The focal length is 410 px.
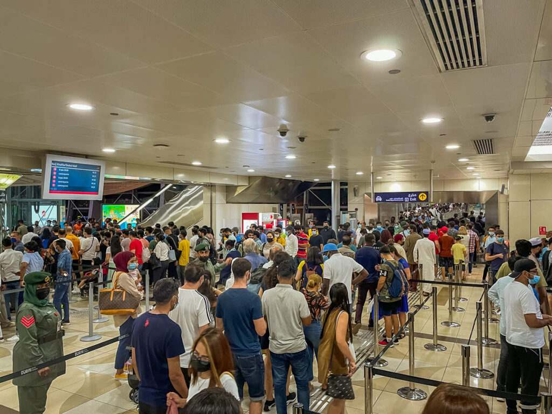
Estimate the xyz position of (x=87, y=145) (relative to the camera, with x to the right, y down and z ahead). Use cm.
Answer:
(-398, -130, 859)

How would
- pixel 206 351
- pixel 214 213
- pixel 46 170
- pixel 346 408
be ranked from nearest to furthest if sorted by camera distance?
pixel 206 351 → pixel 346 408 → pixel 46 170 → pixel 214 213

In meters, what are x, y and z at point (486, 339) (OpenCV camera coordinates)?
(3.44, 2.17, 6.67)

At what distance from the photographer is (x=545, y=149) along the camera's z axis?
1160 centimetres

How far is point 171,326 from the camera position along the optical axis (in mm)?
2936

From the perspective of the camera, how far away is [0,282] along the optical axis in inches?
276

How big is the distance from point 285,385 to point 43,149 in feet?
26.2

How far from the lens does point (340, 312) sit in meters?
3.52

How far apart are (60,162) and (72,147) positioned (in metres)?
0.71

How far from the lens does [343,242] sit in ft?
23.9

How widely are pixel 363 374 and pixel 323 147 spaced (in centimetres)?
532

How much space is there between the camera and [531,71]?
3883 millimetres

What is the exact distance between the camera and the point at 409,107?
5430 millimetres

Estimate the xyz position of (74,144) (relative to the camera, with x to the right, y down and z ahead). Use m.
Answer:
(-4.18, -1.30, 8.46)

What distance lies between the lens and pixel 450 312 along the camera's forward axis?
8.16 meters

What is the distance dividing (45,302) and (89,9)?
262cm

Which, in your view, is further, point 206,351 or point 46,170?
point 46,170

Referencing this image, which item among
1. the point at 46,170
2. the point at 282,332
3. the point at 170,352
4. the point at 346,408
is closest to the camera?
the point at 170,352

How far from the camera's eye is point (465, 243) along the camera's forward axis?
41.7 feet

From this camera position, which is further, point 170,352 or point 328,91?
point 328,91

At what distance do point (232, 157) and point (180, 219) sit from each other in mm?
10150

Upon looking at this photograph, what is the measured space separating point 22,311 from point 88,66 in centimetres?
228
